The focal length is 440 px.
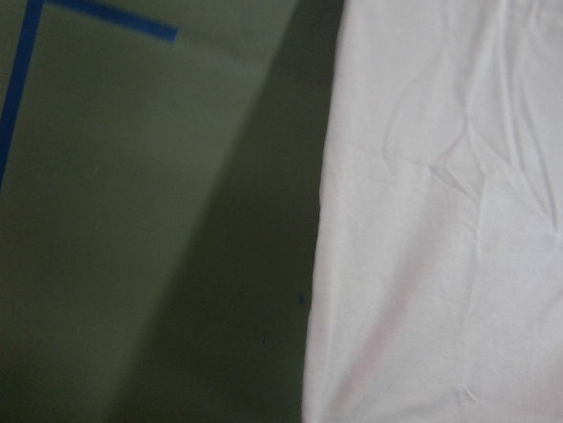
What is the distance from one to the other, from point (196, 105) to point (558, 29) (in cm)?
23.8

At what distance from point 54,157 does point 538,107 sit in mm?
323

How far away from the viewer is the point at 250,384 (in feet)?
1.097

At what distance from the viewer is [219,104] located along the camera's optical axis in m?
0.299

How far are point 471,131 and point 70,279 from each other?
29.4 cm

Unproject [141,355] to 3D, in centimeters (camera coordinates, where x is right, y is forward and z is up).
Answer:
(-10.4, 32.9, -10.8)

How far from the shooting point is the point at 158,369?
332 mm

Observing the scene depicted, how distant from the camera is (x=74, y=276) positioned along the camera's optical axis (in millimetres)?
317

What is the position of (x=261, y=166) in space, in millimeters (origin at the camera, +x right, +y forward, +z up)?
(-14, 305, 30)

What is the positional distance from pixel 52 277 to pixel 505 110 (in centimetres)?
32.9

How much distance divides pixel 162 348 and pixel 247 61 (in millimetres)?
215

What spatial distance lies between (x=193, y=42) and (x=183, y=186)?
0.096 meters

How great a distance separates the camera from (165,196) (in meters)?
0.309

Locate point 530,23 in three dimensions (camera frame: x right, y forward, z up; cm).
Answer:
(15.6, 28.2, 11.8)

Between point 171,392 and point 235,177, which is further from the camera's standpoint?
point 171,392

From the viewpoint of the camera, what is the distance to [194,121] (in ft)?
0.988

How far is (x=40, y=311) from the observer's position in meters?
0.321

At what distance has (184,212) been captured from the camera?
31.1 cm

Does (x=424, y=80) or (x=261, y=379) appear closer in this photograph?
(x=424, y=80)

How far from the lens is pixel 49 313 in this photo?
0.321 m

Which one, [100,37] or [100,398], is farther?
[100,398]
